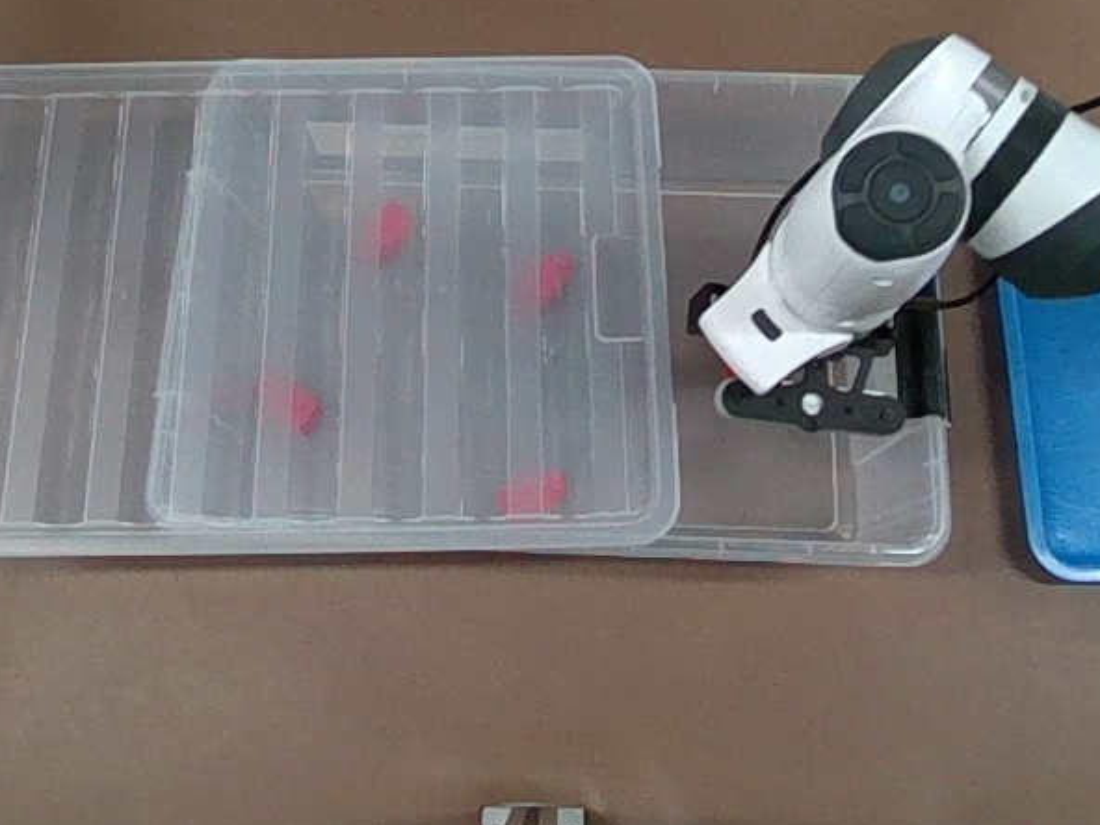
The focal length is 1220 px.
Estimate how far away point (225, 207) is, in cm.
95.9
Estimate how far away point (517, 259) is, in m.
0.94
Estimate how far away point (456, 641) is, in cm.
102.2
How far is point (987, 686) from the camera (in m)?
1.00
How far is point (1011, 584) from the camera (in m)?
1.03
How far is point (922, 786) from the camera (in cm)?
97.3
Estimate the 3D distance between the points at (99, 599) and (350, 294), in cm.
36.7
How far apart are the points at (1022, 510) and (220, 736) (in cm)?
69.5
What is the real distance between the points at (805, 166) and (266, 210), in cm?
52.0
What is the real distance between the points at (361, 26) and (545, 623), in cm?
60.2
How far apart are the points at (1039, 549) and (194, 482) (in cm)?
68.6
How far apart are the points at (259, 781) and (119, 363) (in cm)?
36.5
